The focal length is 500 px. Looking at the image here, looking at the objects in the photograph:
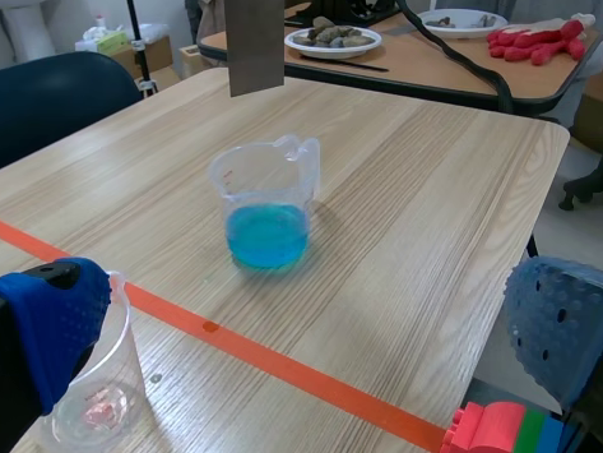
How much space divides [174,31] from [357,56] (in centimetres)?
207.4

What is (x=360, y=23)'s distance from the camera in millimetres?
1111

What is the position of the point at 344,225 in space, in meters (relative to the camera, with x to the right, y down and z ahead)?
(0.042, -0.001, 0.502)

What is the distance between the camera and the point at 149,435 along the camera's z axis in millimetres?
311

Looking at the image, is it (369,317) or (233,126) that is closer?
(369,317)

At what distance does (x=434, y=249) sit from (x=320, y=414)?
0.680 ft

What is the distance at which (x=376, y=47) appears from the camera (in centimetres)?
95.9

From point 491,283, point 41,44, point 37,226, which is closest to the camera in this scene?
point 491,283

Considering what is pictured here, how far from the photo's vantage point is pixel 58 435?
0.915 feet

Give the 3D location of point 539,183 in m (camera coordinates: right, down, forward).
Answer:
(0.257, -0.046, 0.563)

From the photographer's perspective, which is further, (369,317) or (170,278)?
(170,278)

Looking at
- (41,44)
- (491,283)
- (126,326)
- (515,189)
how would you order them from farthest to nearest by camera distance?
(41,44) > (515,189) > (491,283) > (126,326)

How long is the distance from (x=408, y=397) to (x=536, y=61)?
728mm

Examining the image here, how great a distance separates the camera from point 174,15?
105.19 inches

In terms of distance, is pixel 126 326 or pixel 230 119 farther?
pixel 230 119

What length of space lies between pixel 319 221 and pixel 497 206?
0.604 ft

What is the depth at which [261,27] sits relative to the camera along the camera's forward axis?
13.75 inches

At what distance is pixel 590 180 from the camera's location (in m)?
1.82

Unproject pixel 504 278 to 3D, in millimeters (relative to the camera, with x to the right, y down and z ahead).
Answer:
(171, 45, 433)

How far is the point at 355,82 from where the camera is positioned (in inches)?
33.62

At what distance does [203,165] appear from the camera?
0.61 m

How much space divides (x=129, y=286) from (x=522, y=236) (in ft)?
1.19

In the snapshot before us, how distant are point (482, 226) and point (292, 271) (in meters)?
0.19
